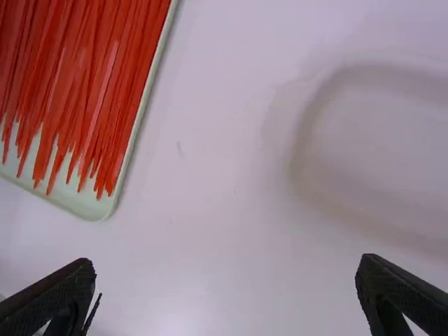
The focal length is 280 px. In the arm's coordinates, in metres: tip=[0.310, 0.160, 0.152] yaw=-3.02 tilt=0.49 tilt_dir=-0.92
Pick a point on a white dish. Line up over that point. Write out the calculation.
White dish: pixel (378, 155)
Where the gripper would land: (275, 198)
Gap right in the image: about 0.093 m
Gap up in the image: about 0.042 m
Image right, in the arm's axes = (cos(yaw), sin(yaw)) = (cos(-3.02), sin(-3.02)) = (-0.993, -0.121)
Image up, in the arm's axes = (-sin(yaw), cos(yaw)) = (0.121, -0.993)
Move = gap right * image right + gap up * image up = 0.093 * (-0.993, -0.121) + 0.042 * (0.121, -0.993) = (-0.087, -0.053) m
Target = tip + move = (0.310, 0.160) + (-0.087, -0.053) = (0.223, 0.107) m
Distance to move = sqrt((-0.087)^2 + (-0.053)^2) = 0.102 m
Lined up before moving (within 0.02 m)? 0.102 >= 0.02, so no
